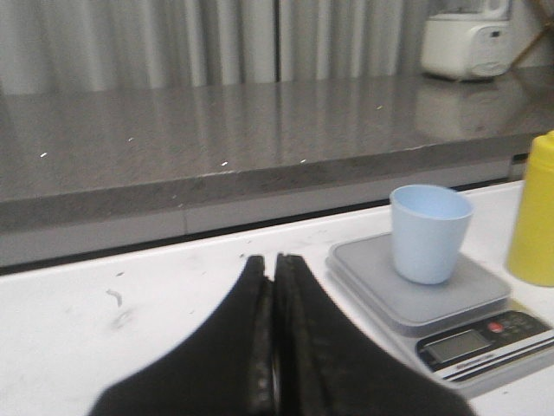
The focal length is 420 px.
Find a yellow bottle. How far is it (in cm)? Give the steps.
Location: (531, 249)
Opposite edges: (530, 152), (530, 282)
Apparent size = 282 - 152 = 130 px
True size ≈ 15.2 cm
Depth = focal length * true size / apparent size = 420 * 15.2 / 130 = 49.1 cm
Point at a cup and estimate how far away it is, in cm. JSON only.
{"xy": [435, 225], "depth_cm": 39.1}
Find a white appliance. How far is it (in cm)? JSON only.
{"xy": [468, 32], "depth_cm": 113.7}
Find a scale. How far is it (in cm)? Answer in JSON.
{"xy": [460, 329], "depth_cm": 39.6}
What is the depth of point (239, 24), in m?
1.148
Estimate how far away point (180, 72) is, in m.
1.154
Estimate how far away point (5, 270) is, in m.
0.509
